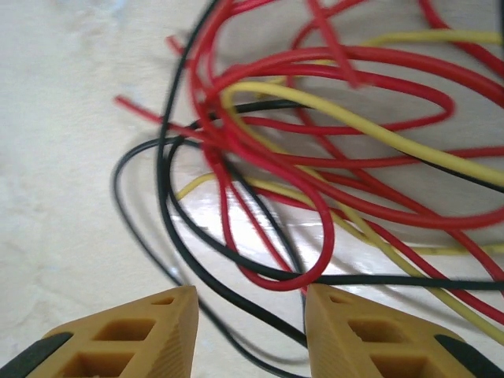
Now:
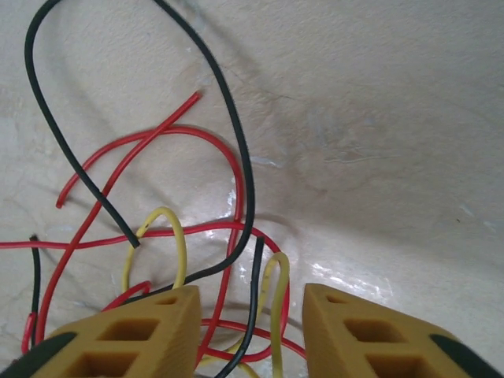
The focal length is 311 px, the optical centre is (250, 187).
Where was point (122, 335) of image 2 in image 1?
on the gripper
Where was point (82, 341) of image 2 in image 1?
on the gripper
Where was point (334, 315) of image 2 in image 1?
on the gripper
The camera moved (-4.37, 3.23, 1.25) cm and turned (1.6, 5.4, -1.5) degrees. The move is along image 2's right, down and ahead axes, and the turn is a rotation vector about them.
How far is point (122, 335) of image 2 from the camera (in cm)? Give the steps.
Match in image 1: it moves with the camera, so can't triangulate
Depth ≈ 7.3 cm
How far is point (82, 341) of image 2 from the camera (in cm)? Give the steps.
Match in image 1: it moves with the camera, so can't triangulate
Depth ≈ 6.2 cm
